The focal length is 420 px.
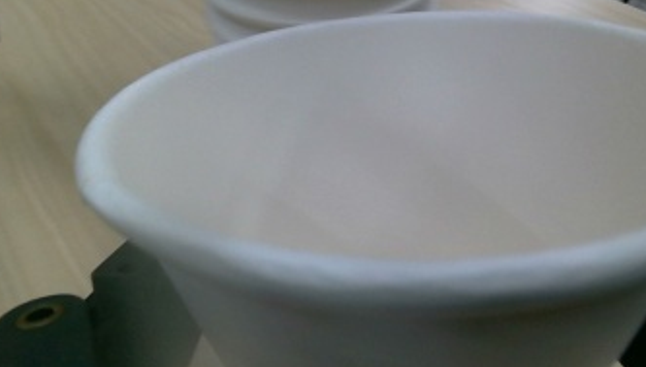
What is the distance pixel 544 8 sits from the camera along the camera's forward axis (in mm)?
391

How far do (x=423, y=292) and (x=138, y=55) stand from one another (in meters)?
0.361

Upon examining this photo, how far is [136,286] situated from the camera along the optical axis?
0.065 m

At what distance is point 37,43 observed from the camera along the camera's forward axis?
1.167ft

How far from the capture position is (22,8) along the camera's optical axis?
0.394m

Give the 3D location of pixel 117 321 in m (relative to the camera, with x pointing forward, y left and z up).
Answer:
(0.065, 0.031, -0.021)

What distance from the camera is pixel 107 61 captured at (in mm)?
338

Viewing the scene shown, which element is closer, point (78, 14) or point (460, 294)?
point (460, 294)

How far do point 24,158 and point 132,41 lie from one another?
5.29 inches

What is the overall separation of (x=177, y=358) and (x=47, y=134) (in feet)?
0.886

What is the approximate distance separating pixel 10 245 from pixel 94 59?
172 millimetres

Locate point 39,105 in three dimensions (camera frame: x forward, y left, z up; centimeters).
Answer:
(30.4, 19.6, 5.4)

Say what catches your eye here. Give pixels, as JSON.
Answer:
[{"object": "cup", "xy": [445, 206]}]

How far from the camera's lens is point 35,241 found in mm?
231

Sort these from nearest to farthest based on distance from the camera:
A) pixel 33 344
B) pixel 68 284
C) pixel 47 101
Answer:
pixel 33 344, pixel 68 284, pixel 47 101

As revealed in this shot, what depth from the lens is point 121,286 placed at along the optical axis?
0.064 metres

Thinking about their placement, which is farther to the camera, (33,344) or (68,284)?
(68,284)

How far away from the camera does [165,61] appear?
1.107ft
